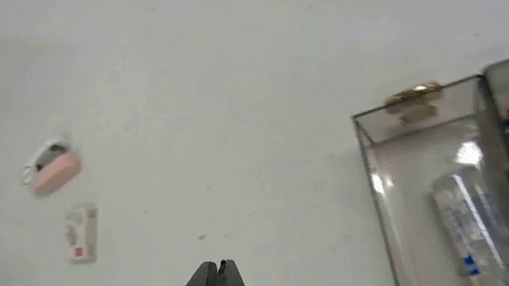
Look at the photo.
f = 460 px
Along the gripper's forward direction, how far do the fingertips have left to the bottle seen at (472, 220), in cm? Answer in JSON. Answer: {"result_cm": 11.6}
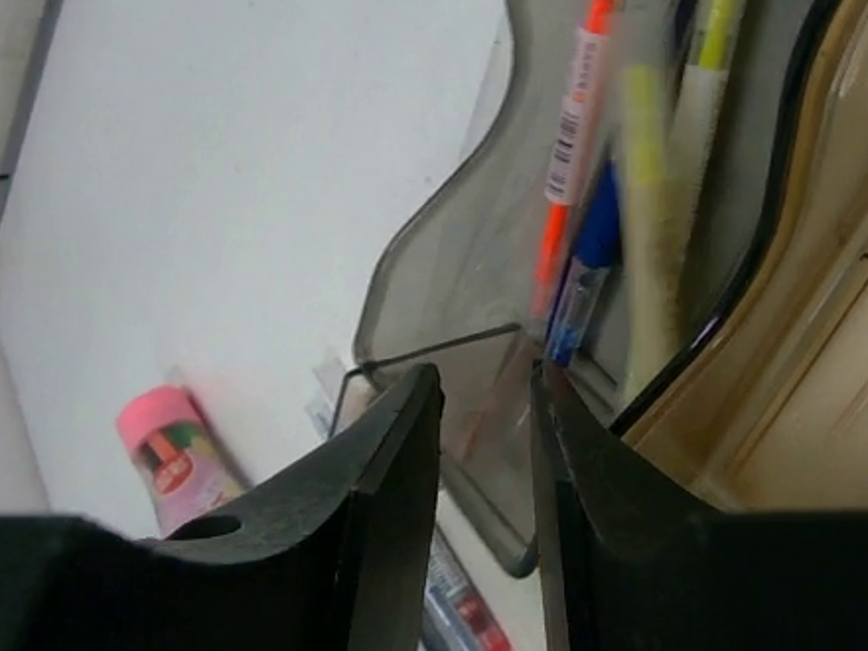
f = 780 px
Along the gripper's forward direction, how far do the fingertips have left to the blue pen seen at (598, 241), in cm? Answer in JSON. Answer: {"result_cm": 6.3}
